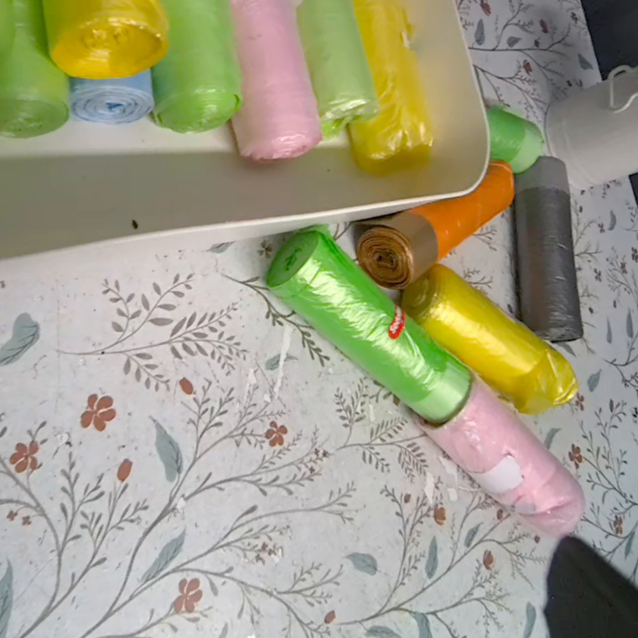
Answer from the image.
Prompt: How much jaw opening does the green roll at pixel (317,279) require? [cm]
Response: around 4.0cm

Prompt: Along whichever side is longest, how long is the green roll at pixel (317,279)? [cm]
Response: around 15.0cm

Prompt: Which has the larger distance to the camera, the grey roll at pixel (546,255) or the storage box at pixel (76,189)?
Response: the grey roll

